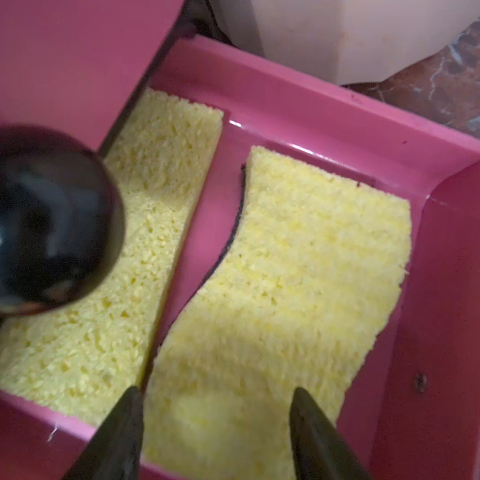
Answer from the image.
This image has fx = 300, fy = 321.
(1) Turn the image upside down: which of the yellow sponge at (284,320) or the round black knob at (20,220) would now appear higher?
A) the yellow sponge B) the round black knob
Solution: A
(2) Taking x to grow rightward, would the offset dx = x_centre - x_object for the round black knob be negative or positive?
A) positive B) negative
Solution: A
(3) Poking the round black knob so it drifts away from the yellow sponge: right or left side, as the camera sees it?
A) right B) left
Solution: A
